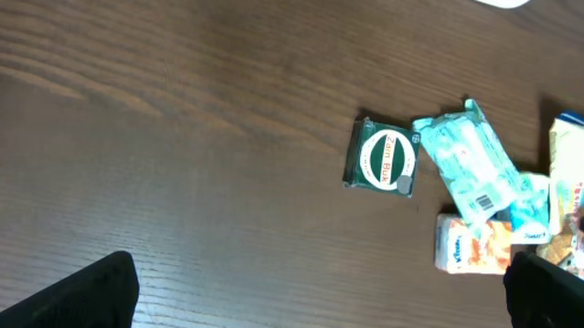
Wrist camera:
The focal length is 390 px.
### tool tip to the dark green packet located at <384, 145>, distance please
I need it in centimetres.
About 27.1 centimeters straight-line.

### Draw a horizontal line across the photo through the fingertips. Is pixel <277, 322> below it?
Yes.

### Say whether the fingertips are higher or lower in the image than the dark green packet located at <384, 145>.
The fingertips are lower in the image.

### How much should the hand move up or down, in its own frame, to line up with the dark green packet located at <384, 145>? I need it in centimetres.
It's 9.1 centimeters down in the gripper's frame.

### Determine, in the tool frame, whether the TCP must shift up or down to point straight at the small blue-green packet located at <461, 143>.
Move down.

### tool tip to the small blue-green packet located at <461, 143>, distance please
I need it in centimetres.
About 31.4 centimeters straight-line.

